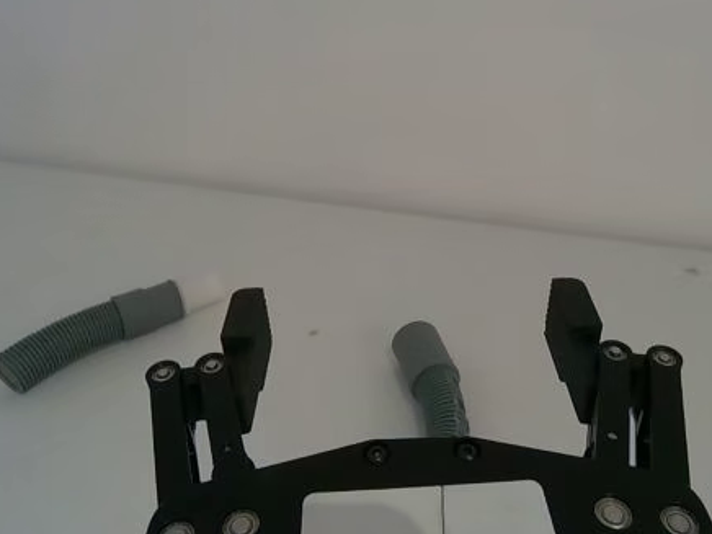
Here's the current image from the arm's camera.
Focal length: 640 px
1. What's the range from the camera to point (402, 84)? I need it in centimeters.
44.4 centimeters
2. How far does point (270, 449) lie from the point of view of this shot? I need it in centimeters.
32.1 centimeters
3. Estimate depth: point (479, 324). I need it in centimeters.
39.6 centimeters
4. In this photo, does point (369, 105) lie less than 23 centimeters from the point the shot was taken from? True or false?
false
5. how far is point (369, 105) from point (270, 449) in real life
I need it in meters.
0.254 meters
